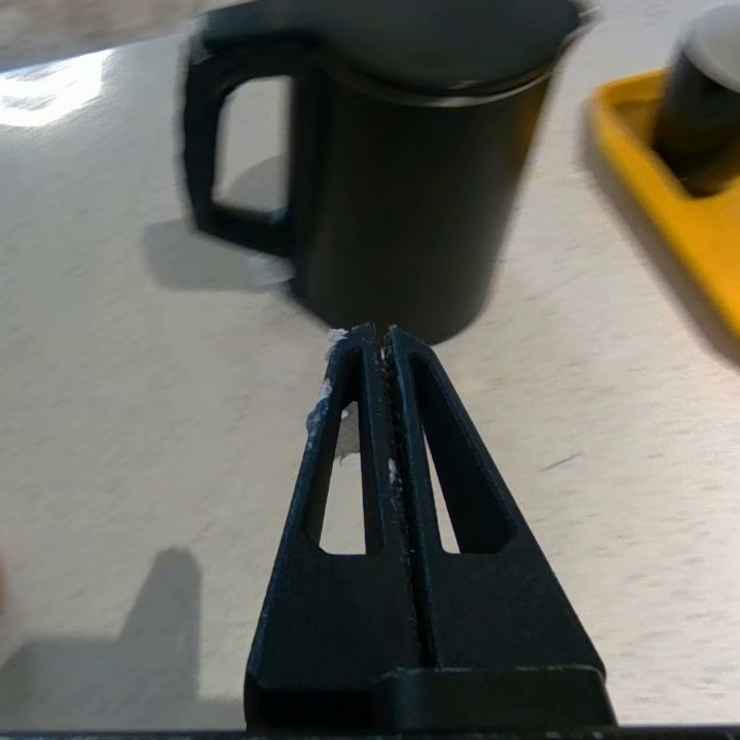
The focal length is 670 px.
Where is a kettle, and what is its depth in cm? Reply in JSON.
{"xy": [402, 165], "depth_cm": 29.1}
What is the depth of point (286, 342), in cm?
41.1
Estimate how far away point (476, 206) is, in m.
0.32
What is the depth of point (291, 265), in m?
0.41
